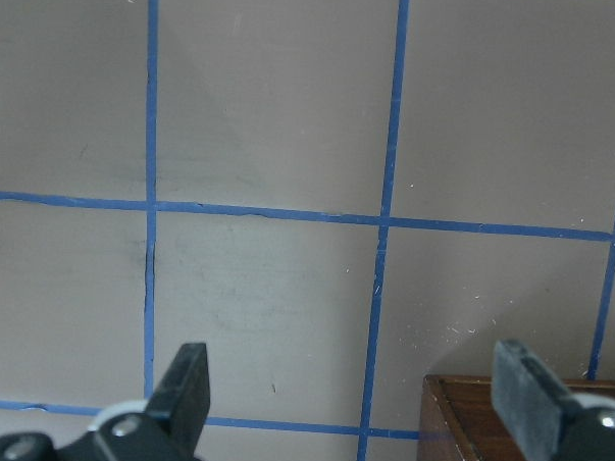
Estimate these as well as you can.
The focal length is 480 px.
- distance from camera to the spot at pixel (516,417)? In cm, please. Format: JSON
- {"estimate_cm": 12.4}
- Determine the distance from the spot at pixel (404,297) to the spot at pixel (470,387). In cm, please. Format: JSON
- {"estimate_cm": 11.4}
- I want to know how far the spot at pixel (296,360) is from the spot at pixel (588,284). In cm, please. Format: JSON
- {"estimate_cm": 31.9}
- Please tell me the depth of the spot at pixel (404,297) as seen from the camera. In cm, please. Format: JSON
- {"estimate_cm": 50.1}
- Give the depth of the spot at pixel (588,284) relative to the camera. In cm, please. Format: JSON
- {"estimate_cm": 49.4}
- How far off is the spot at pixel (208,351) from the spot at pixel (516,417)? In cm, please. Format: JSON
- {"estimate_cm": 43.3}
